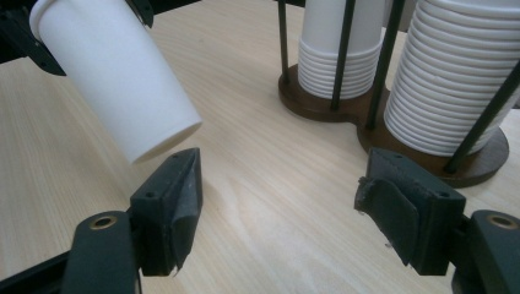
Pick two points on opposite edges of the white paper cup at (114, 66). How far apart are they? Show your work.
Real size ≈ 5.0 cm
Opposite edges: (81, 92), (151, 40)
Apparent size = sqrt((151 - 81)^2 + (92 - 40)^2) = 87 px
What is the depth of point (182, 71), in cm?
34.0
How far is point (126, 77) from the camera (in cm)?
14.5
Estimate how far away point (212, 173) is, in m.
0.21
